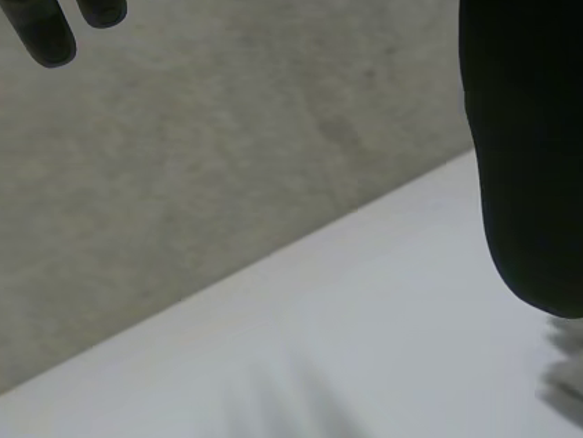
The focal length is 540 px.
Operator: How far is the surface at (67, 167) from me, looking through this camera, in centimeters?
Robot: In camera coordinates, the surface at (67, 167) has a depth of 62.3 cm.
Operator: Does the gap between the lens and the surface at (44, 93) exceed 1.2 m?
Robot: no
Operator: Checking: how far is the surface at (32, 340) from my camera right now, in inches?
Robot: The surface at (32, 340) appears at a camera distance of 25.5 in.
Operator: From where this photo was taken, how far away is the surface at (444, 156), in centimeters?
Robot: In this image, the depth of the surface at (444, 156) is roughly 73.0 cm.
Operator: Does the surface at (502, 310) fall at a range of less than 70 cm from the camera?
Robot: yes
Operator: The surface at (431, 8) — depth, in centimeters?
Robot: The z-distance from the camera to the surface at (431, 8) is 69.3 cm.
